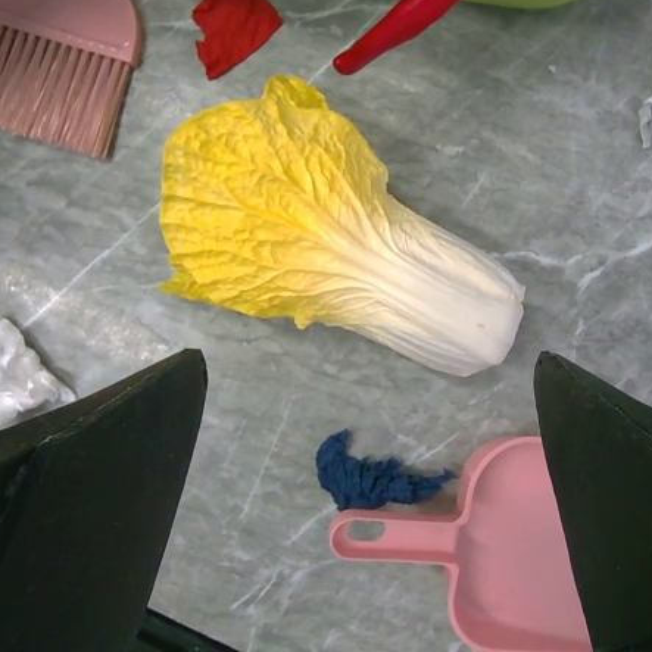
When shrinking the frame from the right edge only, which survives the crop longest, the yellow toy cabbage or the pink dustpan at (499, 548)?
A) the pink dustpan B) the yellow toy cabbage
B
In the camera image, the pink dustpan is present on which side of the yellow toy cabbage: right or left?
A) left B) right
B
